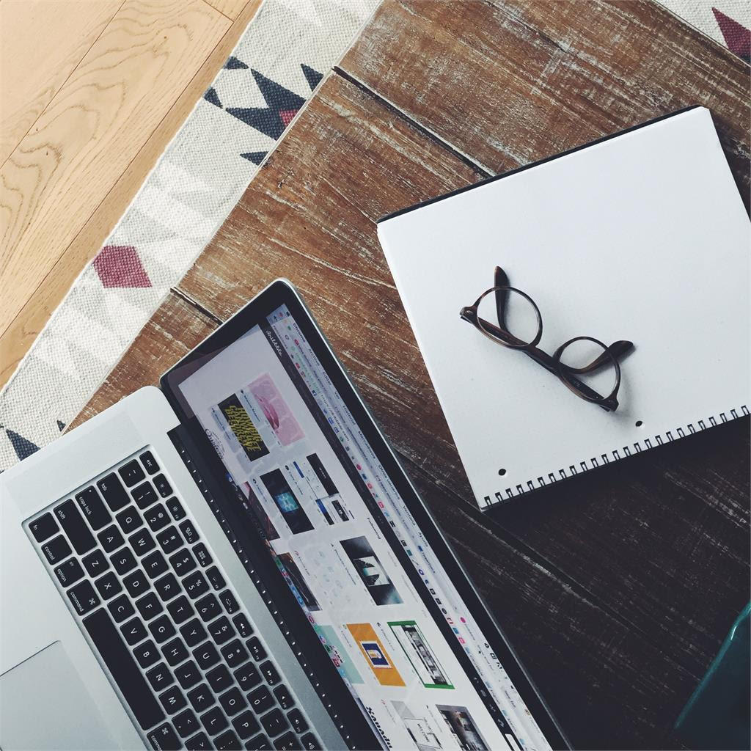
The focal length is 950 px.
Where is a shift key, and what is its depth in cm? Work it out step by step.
Pixel: (75, 527)
Endpoints: (61, 503), (87, 551)
Size in the image = √((87 - 61)² + (551 - 503)²) = 55 px
Actual size ≈ 4.1 cm
Depth = focal length · actual size / size in the image = 950 · 4.1 / 55 = 70.8 cm
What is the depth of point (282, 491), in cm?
67.8
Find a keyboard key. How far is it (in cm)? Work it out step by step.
Pixel: (124, 668)
Endpoints: (92, 613), (154, 724)
Size in the image = √((154 - 92)² + (724 - 613)²) = 127 px
Actual size ≈ 9.6 cm
Depth = focal length · actual size / size in the image = 950 · 9.6 / 127 = 71.8 cm
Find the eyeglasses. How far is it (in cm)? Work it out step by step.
Pixel: (541, 356)
Endpoints: (477, 301), (620, 387)
Size in the image = √((620 - 477)² + (387 - 301)²) = 167 px
Actual size ≈ 12.6 cm
Depth = focal length · actual size / size in the image = 950 · 12.6 / 167 = 71.7 cm
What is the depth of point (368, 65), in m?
0.759
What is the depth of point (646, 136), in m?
0.724
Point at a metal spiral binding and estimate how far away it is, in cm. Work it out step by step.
Pixel: (612, 458)
Endpoints: (480, 505), (746, 408)
Size in the image = √((746 - 480)² + (505 - 408)²) = 283 px
Actual size ≈ 21.4 cm
Depth = focal length · actual size / size in the image = 950 · 21.4 / 283 = 71.8 cm
